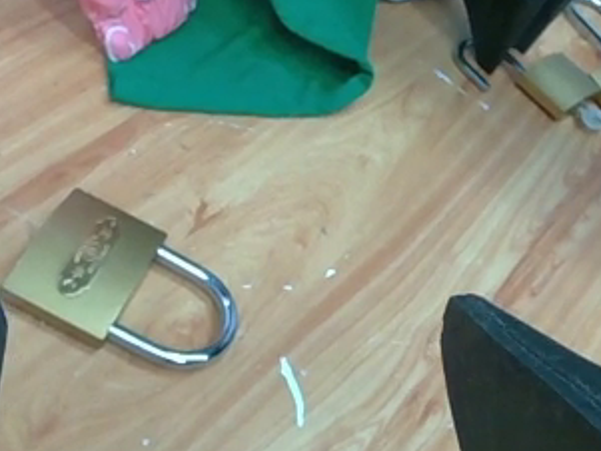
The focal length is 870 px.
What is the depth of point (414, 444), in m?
0.390
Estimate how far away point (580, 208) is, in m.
0.517
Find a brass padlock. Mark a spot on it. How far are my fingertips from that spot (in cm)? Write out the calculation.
Where the fingertips would meet: pixel (214, 305), depth ≈ 14.9 cm
Brass padlock: pixel (94, 248), depth ≈ 39.5 cm
Forward = object depth − fingertip depth = 39.5 − 14.9 = 24.6 cm
Right of the fingertips ≈ -5.6 cm
Down from the fingertips ≈ 0.4 cm
Distance = √(forward² + right² + down²) = √(24.6² + (-5.6)² + 0.4²) = 25.2 cm
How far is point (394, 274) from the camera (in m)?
0.448
